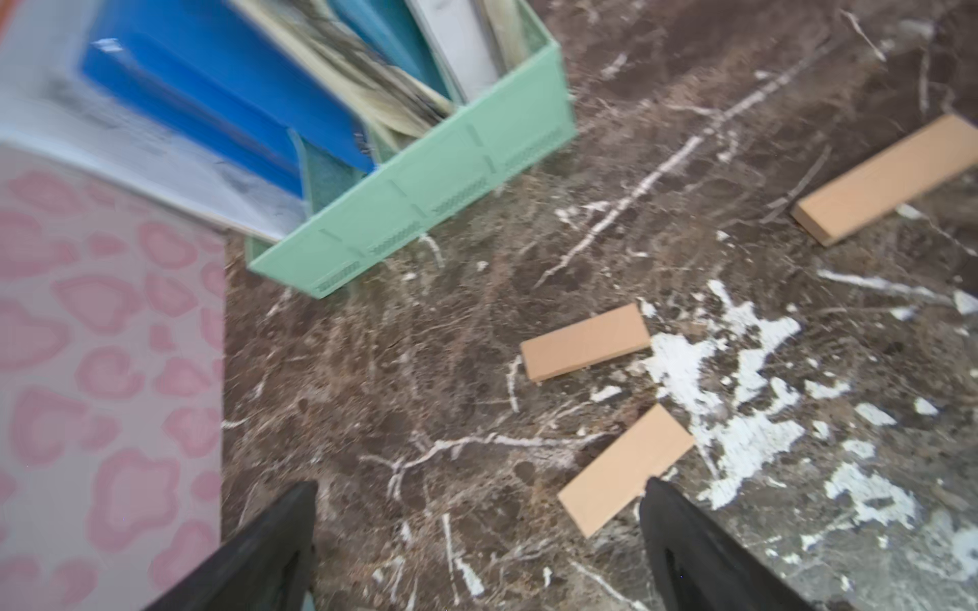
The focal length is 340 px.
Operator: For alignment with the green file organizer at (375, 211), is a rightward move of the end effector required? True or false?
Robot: False.
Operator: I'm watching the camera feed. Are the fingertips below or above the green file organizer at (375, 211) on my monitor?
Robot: Below.
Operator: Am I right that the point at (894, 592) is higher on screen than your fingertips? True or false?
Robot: False.
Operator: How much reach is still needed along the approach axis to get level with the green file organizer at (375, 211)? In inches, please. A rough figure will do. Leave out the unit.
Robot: 10
